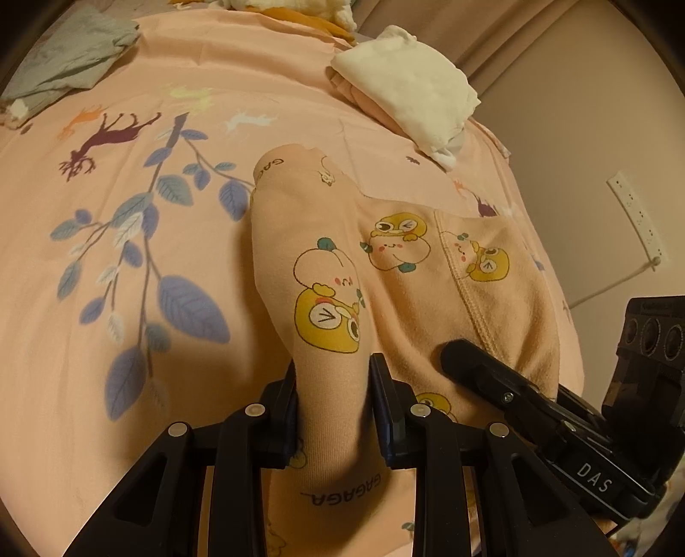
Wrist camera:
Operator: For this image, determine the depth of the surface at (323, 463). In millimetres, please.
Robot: 76 millimetres
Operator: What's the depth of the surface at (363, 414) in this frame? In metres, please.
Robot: 0.089 metres
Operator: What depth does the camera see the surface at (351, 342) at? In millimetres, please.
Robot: 97 millimetres
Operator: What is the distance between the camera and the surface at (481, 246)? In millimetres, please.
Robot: 135 millimetres
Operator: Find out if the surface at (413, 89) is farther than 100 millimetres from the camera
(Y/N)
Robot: Y
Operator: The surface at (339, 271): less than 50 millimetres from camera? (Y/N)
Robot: N
